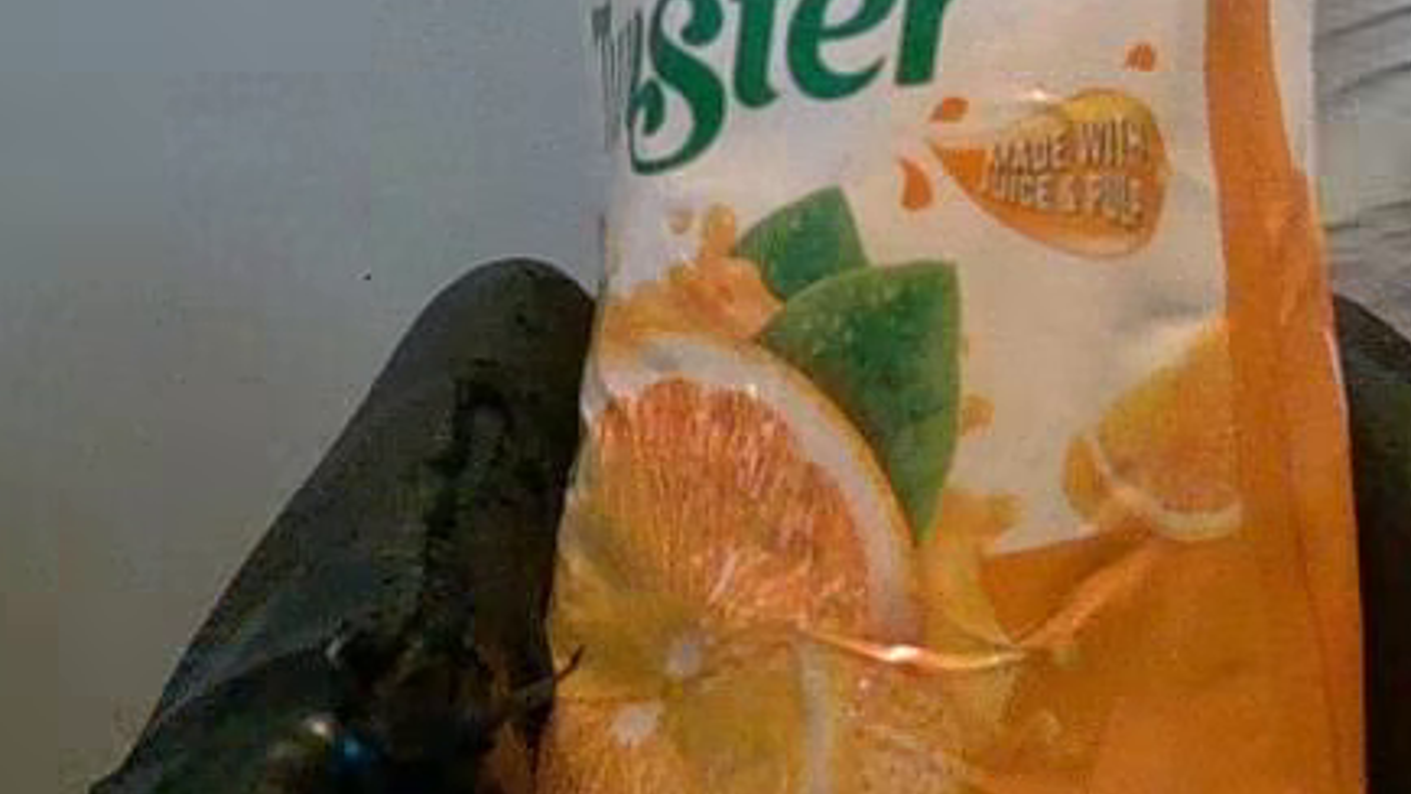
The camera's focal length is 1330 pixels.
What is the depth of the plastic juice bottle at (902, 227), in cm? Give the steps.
True span ≈ 3.8 cm
Opposite edges: (606, 227), (1315, 227)
Span in the image = 1315 - 606 = 709 px
Depth = focal length × true span / span in the image = 1330 × 3.8 / 709 = 7.1 cm
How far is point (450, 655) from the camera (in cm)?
6.1
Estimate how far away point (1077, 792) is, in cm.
6.2
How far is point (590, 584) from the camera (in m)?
0.069
